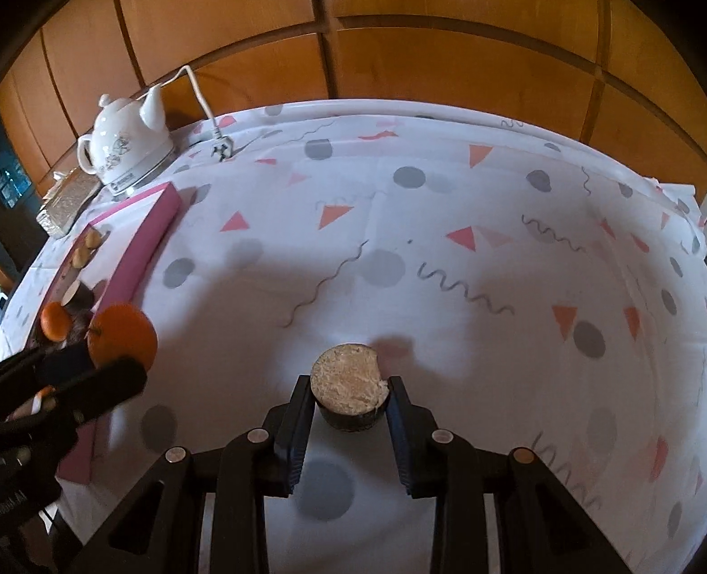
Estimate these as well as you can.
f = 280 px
> Tell me how far into the scene the spot at pixel 528,133 sits, measured from the camera. (Unit: metres)
Approx. 0.291m.
> What's the 3D distance the spot at pixel 528,133 to the spot at pixel 340,481 in metres?
Approx. 0.443m.
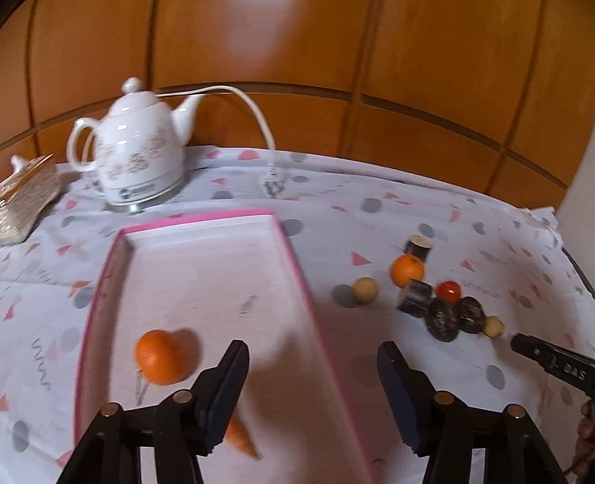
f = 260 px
> Tell me how far into the scene the spot at pixel 481,468 sits, measured from the camera. (Unit: metres)
Approx. 0.110m.
> What's the 3D distance the spot at pixel 234,243 to the spot at pixel 197,92 in metres?
Approx. 0.315m.
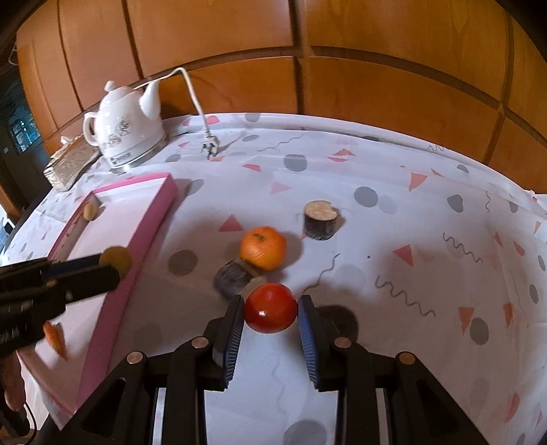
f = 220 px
> Tell me how far into the scene the spot at pixel 92,208 sits, measured from the camera. (Unit: metres)
Approx. 0.263m.
> What's the 3D distance the spot at pixel 251,172 to the spot at pixel 169,210 in metres?
Approx. 0.116m.
